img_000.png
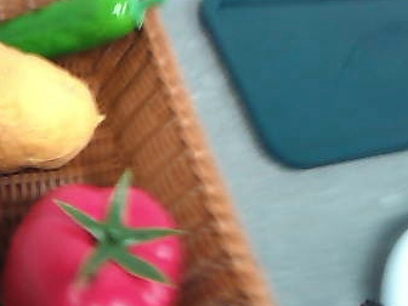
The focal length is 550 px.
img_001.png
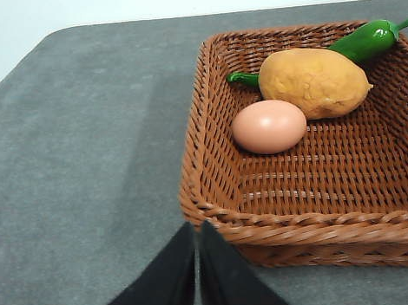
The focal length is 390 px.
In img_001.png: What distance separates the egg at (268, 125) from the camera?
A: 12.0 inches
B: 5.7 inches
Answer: A: 12.0 inches
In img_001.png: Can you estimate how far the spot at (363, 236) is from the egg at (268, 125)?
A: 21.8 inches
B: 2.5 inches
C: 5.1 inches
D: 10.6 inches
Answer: C: 5.1 inches
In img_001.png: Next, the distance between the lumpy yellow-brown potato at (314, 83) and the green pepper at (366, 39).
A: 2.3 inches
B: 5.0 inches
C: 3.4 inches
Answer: C: 3.4 inches
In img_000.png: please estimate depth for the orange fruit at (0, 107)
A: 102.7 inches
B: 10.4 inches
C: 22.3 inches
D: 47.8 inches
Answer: B: 10.4 inches
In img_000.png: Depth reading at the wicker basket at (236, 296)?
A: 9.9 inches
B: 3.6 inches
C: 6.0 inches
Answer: A: 9.9 inches
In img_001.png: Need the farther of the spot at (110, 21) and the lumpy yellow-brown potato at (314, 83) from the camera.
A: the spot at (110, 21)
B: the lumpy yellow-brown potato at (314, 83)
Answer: A: the spot at (110, 21)
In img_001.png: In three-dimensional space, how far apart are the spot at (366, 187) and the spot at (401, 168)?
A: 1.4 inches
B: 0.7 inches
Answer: A: 1.4 inches
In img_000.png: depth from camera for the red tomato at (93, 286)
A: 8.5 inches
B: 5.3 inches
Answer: A: 8.5 inches
